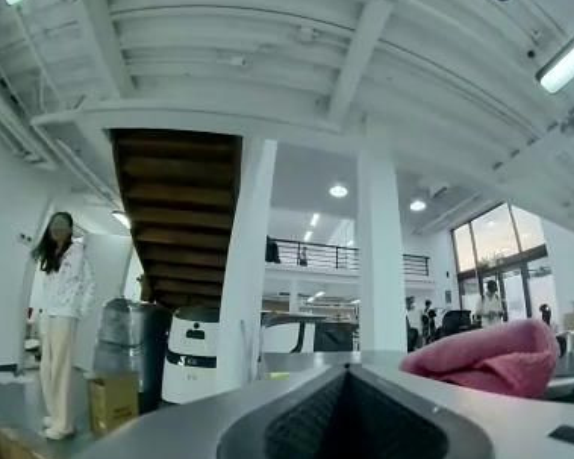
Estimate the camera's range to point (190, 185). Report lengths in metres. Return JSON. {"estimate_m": 2.441}
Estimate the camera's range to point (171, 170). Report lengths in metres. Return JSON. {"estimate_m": 2.259}
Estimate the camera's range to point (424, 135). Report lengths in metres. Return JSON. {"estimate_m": 1.806}
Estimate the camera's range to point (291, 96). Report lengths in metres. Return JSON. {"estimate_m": 1.740}
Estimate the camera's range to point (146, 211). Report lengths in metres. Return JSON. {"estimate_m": 2.534}
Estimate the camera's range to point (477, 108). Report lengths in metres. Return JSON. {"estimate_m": 1.392}
